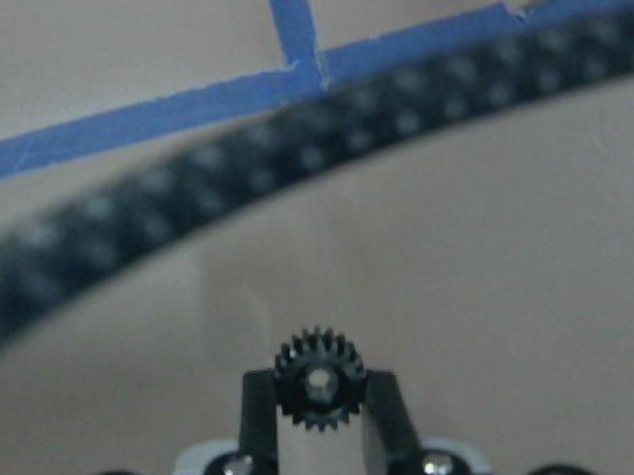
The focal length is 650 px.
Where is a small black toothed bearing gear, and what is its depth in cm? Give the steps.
Position in the image: (318, 367)
Endpoints: (320, 332), (320, 429)
Apparent size = 429 - 332 = 97 px
Physical size ≈ 2.2 cm
Depth = focal length · physical size / apparent size = 650 · 2.2 / 97 = 14.7 cm
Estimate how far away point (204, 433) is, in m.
0.180
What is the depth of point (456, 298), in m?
0.177
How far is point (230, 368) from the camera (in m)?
0.178
